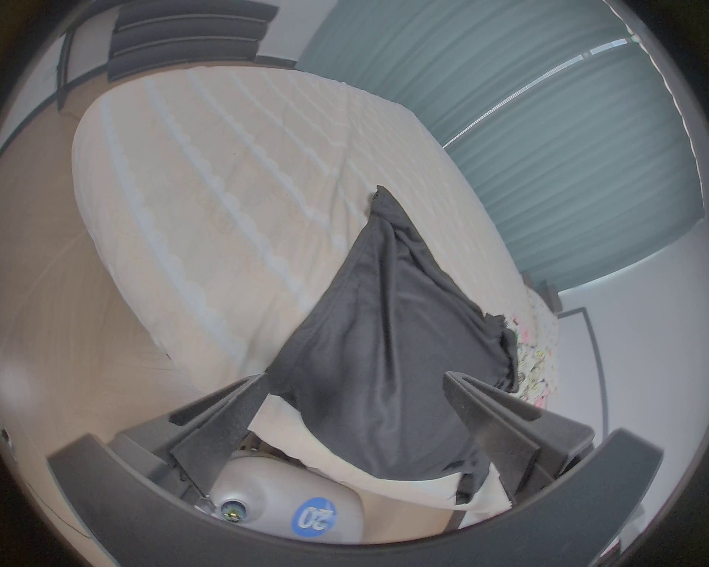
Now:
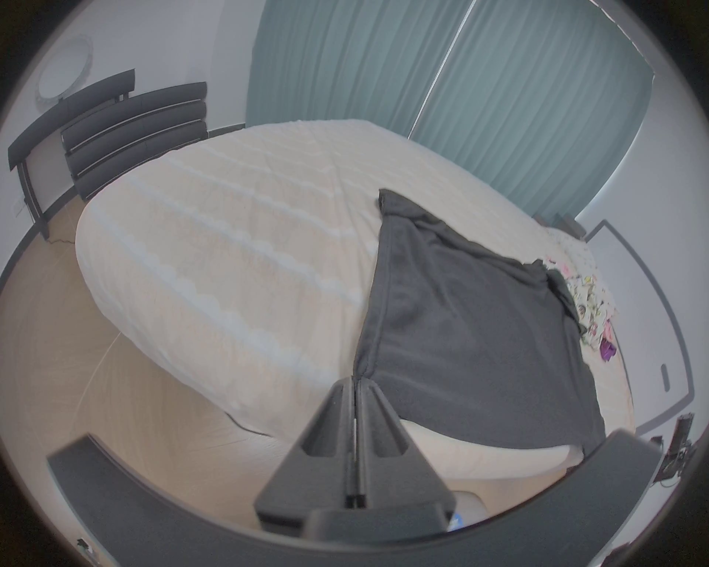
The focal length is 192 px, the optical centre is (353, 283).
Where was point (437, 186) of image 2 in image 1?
[442, 206]
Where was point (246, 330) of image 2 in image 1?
[182, 279]
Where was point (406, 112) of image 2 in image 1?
[453, 122]
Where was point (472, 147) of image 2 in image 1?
[498, 184]
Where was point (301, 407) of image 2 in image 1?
[207, 365]
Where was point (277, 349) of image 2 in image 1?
[202, 306]
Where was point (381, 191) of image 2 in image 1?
[379, 187]
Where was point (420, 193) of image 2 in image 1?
[421, 205]
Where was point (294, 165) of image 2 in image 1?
[308, 127]
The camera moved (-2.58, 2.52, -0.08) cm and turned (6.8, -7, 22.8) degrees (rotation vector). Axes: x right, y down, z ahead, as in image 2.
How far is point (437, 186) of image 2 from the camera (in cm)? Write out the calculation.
Same point in image 1: (442, 206)
Lens distortion: too large to triangulate
Depth: about 48.7 cm
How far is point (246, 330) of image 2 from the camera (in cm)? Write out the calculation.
Same point in image 1: (182, 279)
Lens distortion: too large to triangulate
Depth: about 13.3 cm
